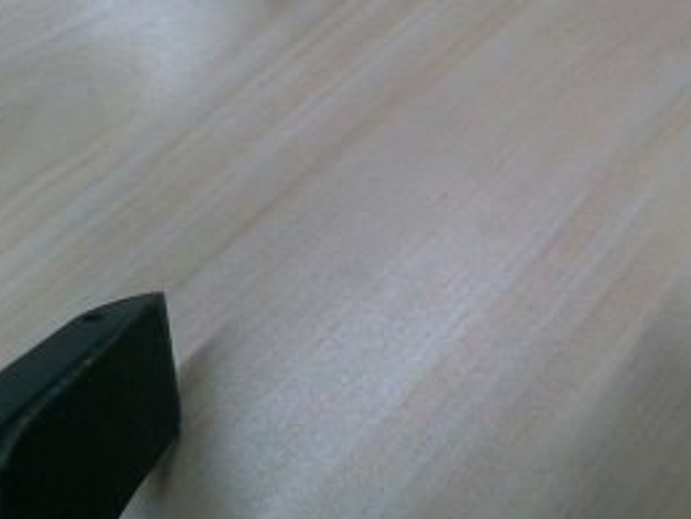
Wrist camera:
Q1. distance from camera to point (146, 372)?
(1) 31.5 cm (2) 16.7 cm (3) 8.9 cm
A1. (3)

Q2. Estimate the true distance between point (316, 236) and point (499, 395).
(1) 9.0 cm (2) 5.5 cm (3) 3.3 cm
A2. (2)

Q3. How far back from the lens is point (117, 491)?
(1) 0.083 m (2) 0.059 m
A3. (1)

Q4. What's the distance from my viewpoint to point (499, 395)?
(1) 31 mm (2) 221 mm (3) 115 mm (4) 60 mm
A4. (3)

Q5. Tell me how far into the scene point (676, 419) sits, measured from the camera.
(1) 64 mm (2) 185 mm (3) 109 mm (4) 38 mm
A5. (3)

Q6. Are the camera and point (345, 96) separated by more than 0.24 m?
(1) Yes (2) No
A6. (2)

